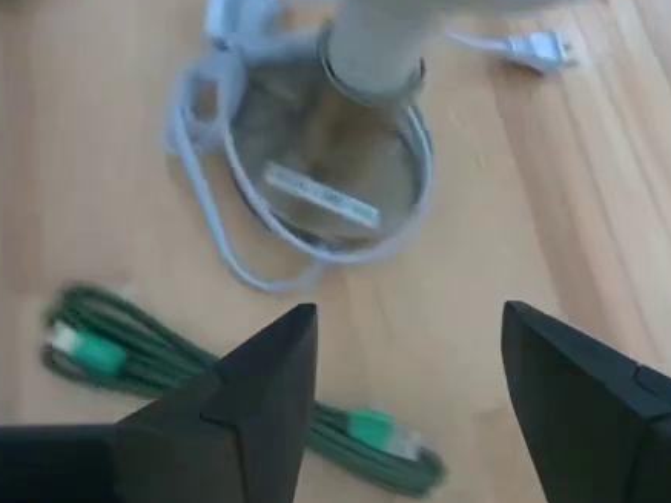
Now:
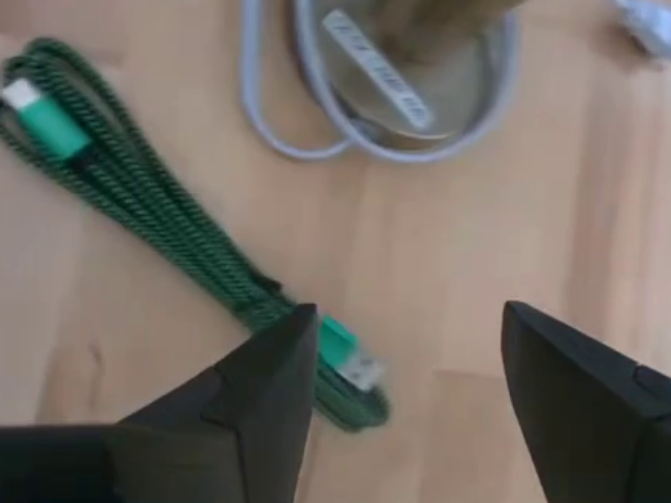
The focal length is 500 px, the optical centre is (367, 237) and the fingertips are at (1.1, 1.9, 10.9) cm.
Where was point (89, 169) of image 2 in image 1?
[132, 371]
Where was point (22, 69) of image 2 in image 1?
[58, 314]
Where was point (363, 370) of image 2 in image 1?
[406, 442]
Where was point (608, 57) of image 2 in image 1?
[508, 90]
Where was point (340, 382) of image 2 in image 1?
[390, 459]
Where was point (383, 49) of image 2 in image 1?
[316, 177]
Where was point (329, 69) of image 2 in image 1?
[280, 211]
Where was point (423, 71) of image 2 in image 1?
[356, 180]
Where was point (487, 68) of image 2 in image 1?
[410, 154]
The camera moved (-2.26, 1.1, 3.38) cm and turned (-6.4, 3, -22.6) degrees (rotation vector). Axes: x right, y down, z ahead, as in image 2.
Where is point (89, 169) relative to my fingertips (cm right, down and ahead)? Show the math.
In image 1: (132, 371)
Lens distortion: small
Corrected for the turn = (132, 371) rotated by (6.4, -3, 22.6) degrees = (80, 211)
Disparity in y = 211 - 169 = 42 px
Pixels from centre = 211 - 237 = -26 px
Depth = (focal length * move down - pixels from centre * move ahead) / disparity = (500 * 1.1 - (-26) * 3.38) / 42 = (550 - (-87.88)) / 42 = 637.88 / 42 = 15.2 cm
Right of the camera = (x - centre x) * depth / focal length = (89 - 367) * 15.2 / 500 = -8.5 cm
Down from the camera = (y - centre y) * depth / focal length = (169 - 237) * 15.2 / 500 = -2.1 cm
Offset = (right, down, depth) - fingertips = (-8.5, -2.1, 15.2) - (1.1, 1.9, 10.9) = (-9.6, -4.0, 4.3) cm
Is that point where the fingertips would close? no
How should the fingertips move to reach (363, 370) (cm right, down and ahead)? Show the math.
In image 1: (406, 442)
Lens distortion: small
Corrected for the turn = (406, 442) rotated by (6.4, -3, 22.6) degrees = (311, 375)
Disparity in x = 311 - 363 = -52 px
Pixels from centre = 311 - 367 = -56 px
Depth = (focal length * move right - pixels from centre * move ahead) / disparity = (500 * (-2.26) - (-56) * 3.38) / (-52) = (-1130 - (-189.28)) / (-52) = -940.72 / (-52) = 18.1 cm
Right of the camera = (x - centre x) * depth / focal length = (363 - 367) * 18.1 / 500 = -0.1 cm
Down from the camera = (y - centre y) * depth / focal length = (370 - 237) * 18.1 / 500 = 4.8 cm
Offset = (right, down, depth) - fingertips = (-0.1, 4.8, 18.1) - (1.1, 1.9, 10.9) = (-1.2, 2.9, 7.2) cm
Is that point where the fingertips would close? no
